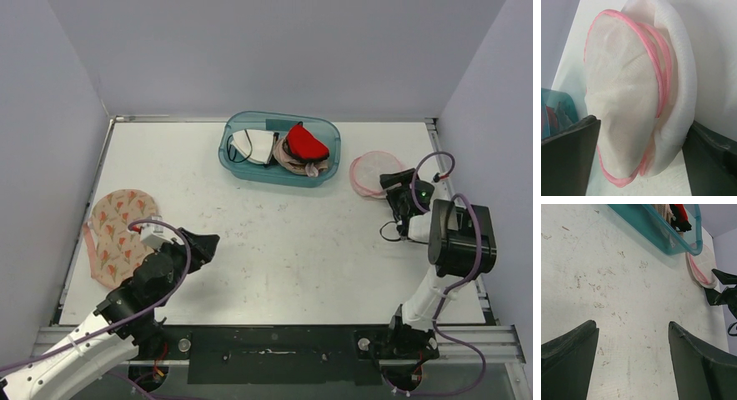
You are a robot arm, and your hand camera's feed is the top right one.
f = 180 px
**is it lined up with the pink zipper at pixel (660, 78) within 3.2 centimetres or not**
No

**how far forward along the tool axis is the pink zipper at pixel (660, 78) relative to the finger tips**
~0.6 centimetres

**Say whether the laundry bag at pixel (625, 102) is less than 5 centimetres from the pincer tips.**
Yes

